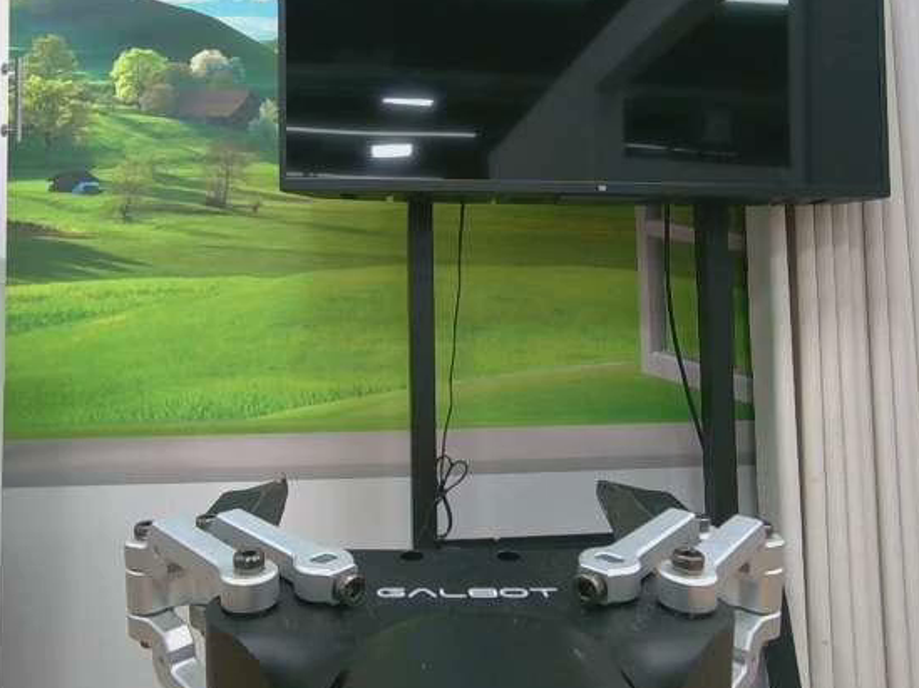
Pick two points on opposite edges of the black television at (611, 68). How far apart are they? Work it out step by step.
Actual size ≈ 95.0 cm
Opposite edges: (280, 68), (884, 68)
Apparent size = 884 − 280 = 604 px
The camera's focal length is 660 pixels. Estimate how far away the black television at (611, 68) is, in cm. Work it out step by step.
Depth = focal length × actual size ÷ apparent size = 660 × 95.0 ÷ 604 = 103.8 cm
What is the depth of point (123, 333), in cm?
117.7
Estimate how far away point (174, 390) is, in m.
1.178
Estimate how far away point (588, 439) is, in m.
1.216
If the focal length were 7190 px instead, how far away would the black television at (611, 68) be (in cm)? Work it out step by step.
Depth = focal length × actual size ÷ apparent size = 7190 × 95.0 ÷ 604 = 1130.9 cm
